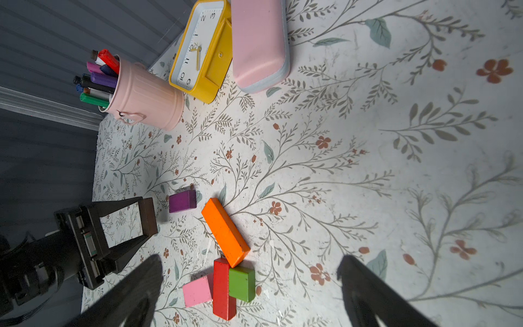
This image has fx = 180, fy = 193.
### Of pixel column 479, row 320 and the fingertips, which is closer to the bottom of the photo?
pixel column 479, row 320

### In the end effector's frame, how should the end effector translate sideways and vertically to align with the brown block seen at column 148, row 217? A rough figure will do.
left 18 cm and down 13 cm

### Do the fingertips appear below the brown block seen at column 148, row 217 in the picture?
yes

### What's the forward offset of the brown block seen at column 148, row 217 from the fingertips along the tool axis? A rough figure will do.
17 cm

